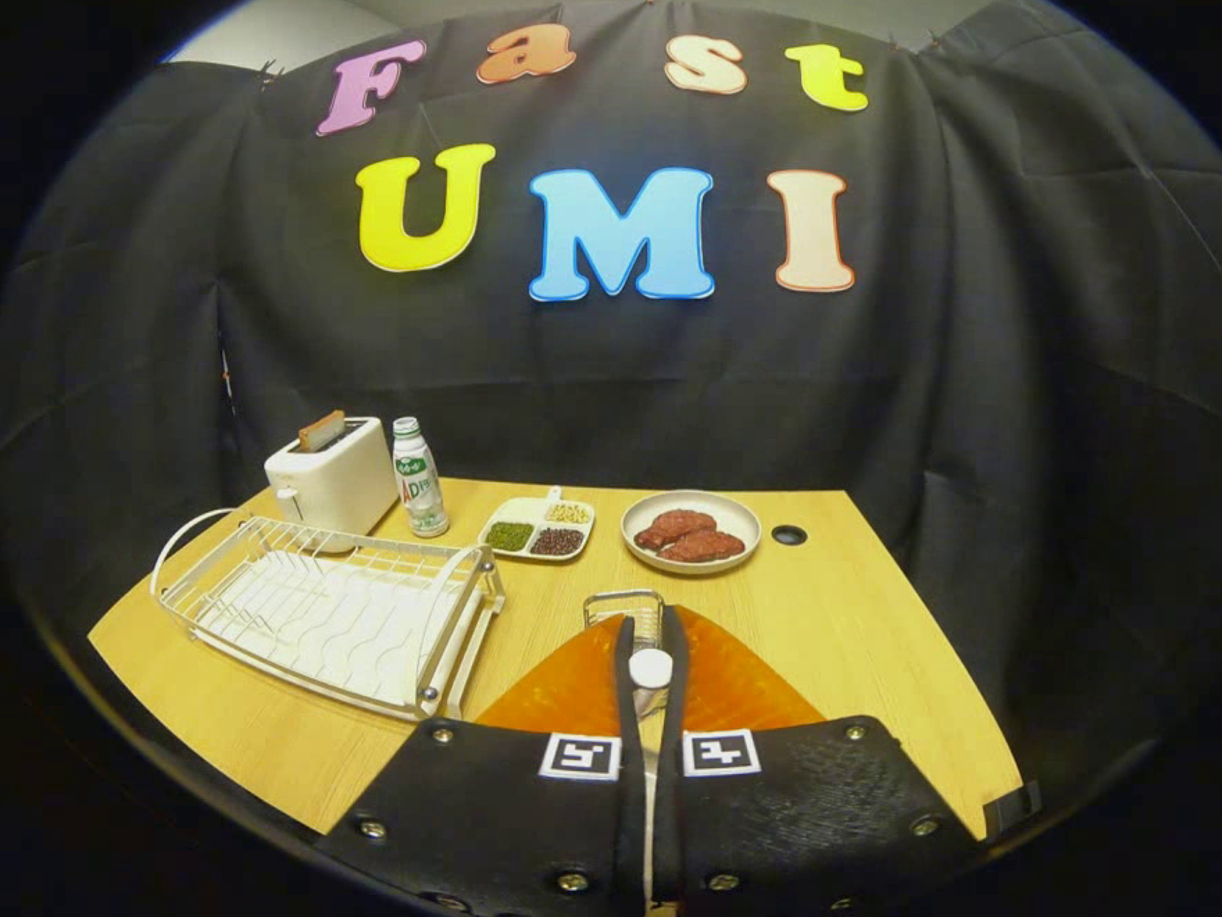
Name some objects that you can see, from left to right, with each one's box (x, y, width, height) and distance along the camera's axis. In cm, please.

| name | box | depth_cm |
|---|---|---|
| white toaster | [264, 417, 133, 135] | 54.2 |
| bread slice | [299, 410, 47, 43] | 54.7 |
| colorful letter | [355, 143, 141, 129] | 72.6 |
| white bottle | [392, 417, 58, 121] | 57.6 |
| green beans | [486, 522, 46, 30] | 60.8 |
| colorful letter | [529, 168, 186, 133] | 76.3 |
| white divided plate | [619, 490, 143, 85] | 68.3 |
| colorful letter | [767, 170, 88, 122] | 80.0 |

